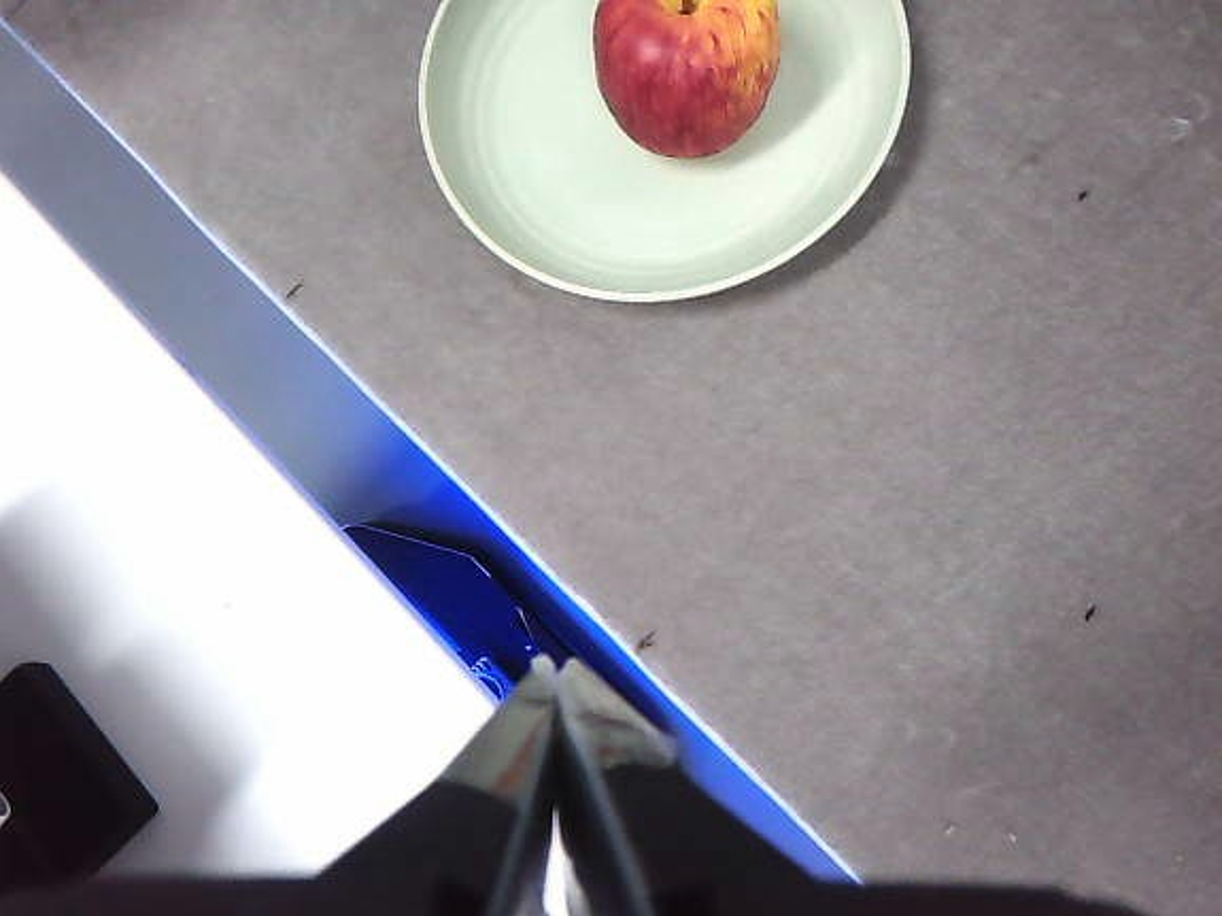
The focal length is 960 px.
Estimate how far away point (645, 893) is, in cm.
7.7
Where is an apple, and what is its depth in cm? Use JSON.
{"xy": [685, 69], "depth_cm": 34.7}
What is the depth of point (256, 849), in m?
0.383
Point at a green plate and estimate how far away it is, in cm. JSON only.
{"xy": [600, 217], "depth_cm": 41.3}
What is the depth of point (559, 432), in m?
0.400
